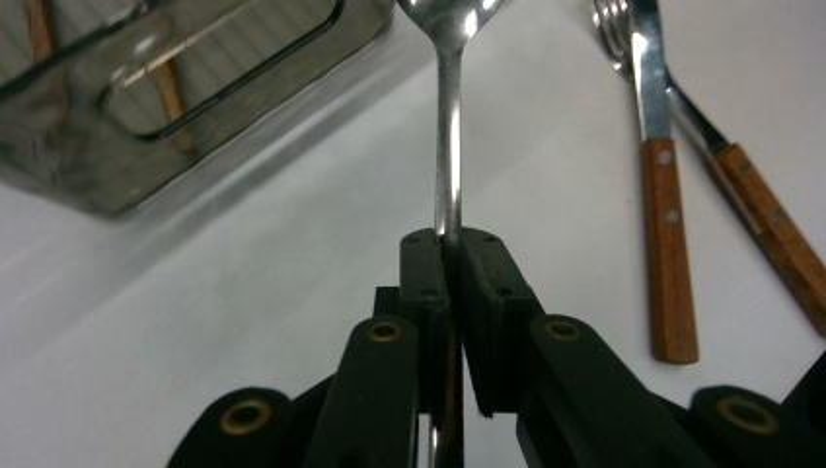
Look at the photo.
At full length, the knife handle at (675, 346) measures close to 9.8 cm.
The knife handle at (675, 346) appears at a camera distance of 17.4 cm.
